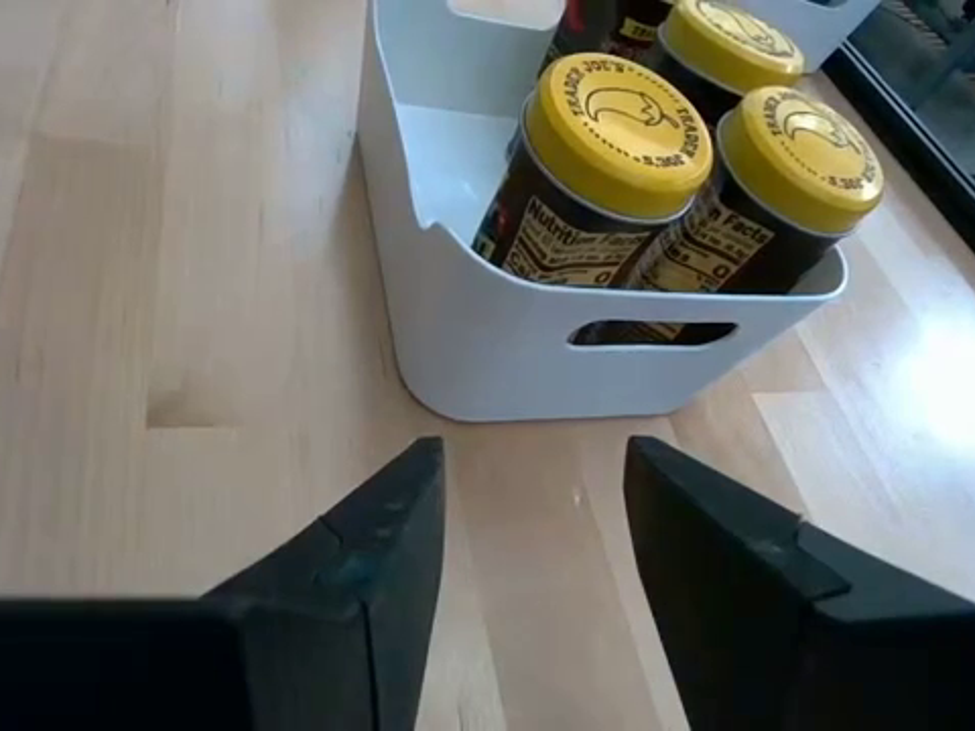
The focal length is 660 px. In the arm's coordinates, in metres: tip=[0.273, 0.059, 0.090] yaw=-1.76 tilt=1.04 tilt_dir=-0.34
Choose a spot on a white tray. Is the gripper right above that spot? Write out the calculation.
White tray: pixel (488, 358)
Going straight down, the gripper lands at: (425, 643)
Error right in the image ~ 0.007 m
Error up in the image ~ 0.070 m
Image right, in the arm's axes = (cos(yaw), sin(yaw)) = (cos(-1.76), sin(-1.76)) = (-0.188, -0.982)
Image up, in the arm's axes = (-sin(yaw), cos(yaw)) = (0.982, -0.188)
Move = error right * image right + error up * image up = 0.007 * (-0.188, -0.982) + 0.070 * (0.982, -0.188) = (0.067, -0.020) m
New position = tip + move = (0.273, 0.059) + (0.067, -0.020) = (0.340, 0.039) m
Length of the move = sqrt(0.067**2 + (-0.020)**2) = 0.070 m
Lined up (within 0.02 m)? 0.070 >= 0.02, so no
